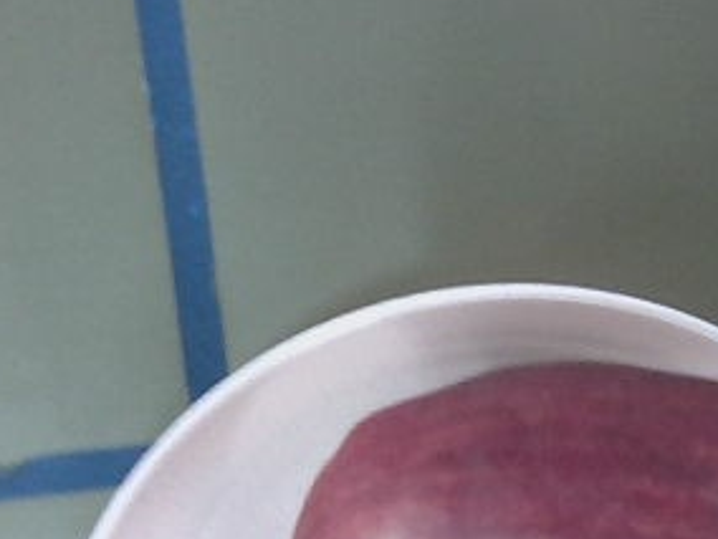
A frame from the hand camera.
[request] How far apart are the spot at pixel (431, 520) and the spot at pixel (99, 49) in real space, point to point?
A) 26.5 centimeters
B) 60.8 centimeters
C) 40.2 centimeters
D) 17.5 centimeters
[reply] D)
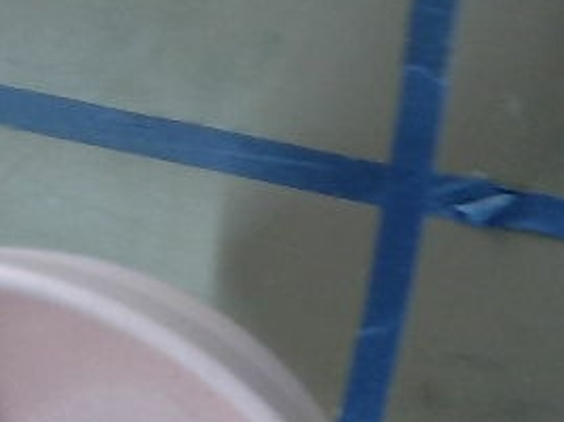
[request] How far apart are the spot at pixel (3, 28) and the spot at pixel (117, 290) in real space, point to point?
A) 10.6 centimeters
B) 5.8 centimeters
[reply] A)
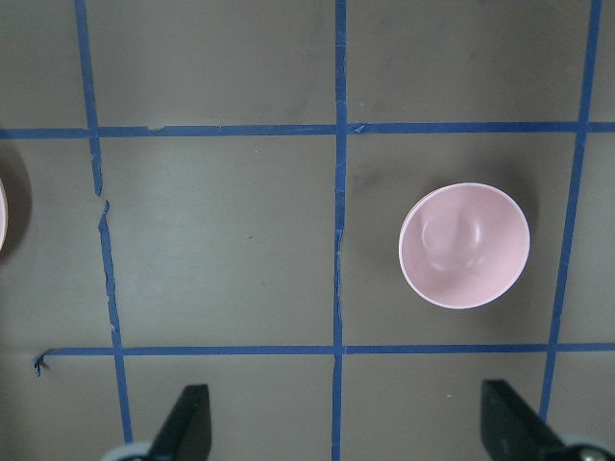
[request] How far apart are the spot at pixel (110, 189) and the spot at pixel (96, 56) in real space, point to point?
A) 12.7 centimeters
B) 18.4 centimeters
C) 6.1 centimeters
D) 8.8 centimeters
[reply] A)
